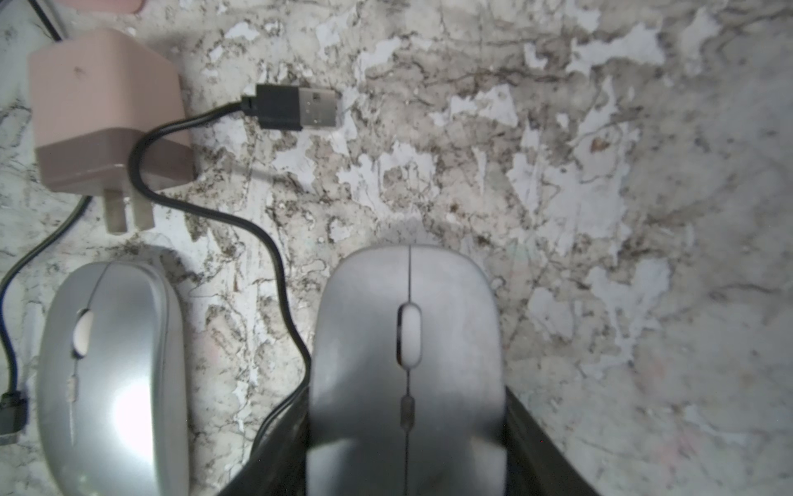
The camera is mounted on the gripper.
How far is it, along the gripper's heading, from the fingertips to the silver mouse at [110, 364]?
Roughly 8 millimeters

Looking at the image, is the silver mouse at [110, 364] situated on the gripper's left or right?
Left

